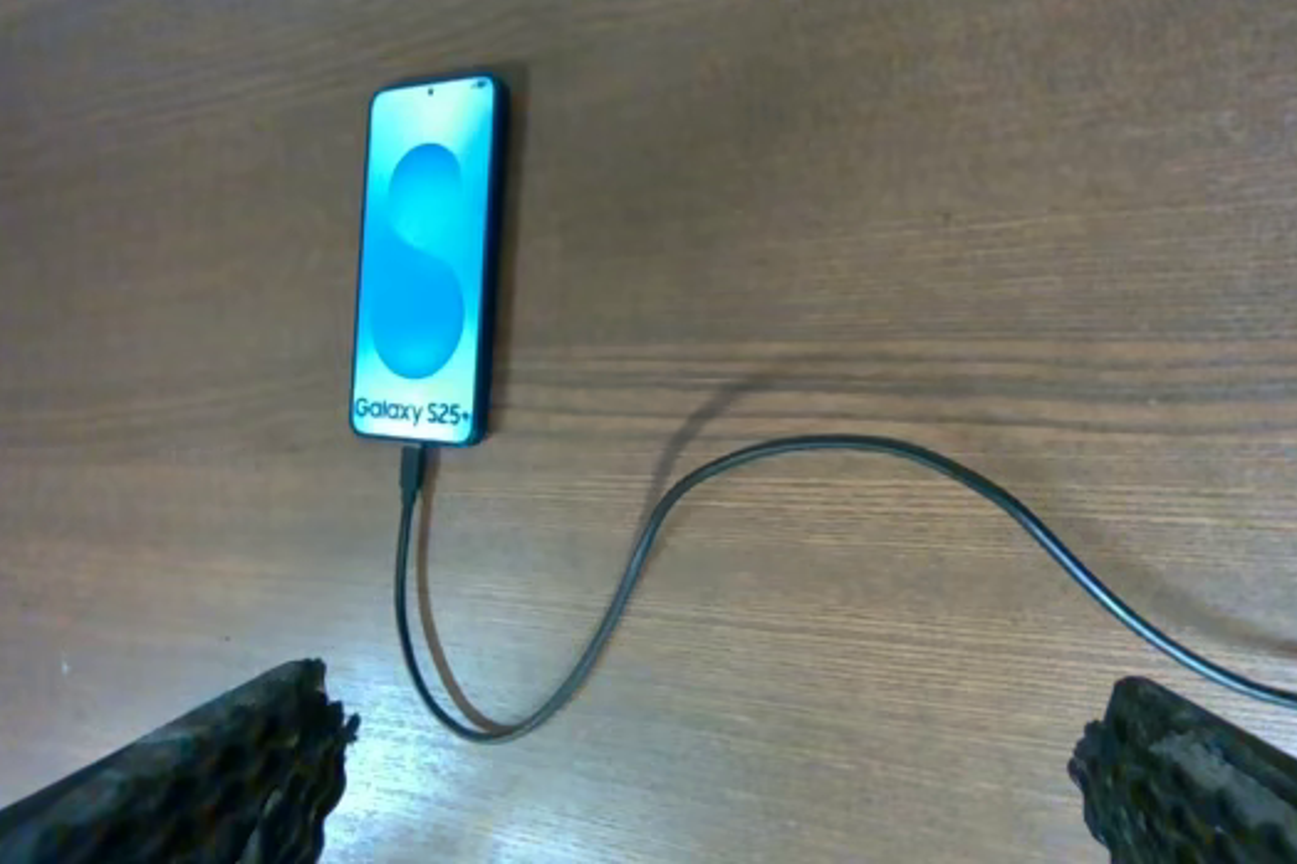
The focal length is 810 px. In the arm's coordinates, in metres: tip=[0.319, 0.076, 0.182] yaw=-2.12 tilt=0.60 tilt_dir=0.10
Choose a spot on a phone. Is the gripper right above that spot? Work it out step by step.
Phone: pixel (436, 120)
Where the gripper would land: (942, 541)
Offset right in the picture: about -0.213 m
Offset up in the picture: about 0.174 m
Picture right, in the arm's axes = (cos(yaw), sin(yaw)) = (cos(-2.12), sin(-2.12)) = (-0.522, -0.853)
Picture up, in the arm's axes = (-sin(yaw), cos(yaw)) = (0.853, -0.522)
Move = offset right * picture right + offset up * picture up = -0.213 * (-0.522, -0.853) + 0.174 * (0.853, -0.522) = (0.260, 0.091) m
Goal = tip + move = (0.319, 0.076) + (0.260, 0.091) = (0.579, 0.167) m
Length of the move = sqrt(0.260^2 + 0.091^2) = 0.275 m
Lined up (within 0.02 m)? 0.275 >= 0.02, so no
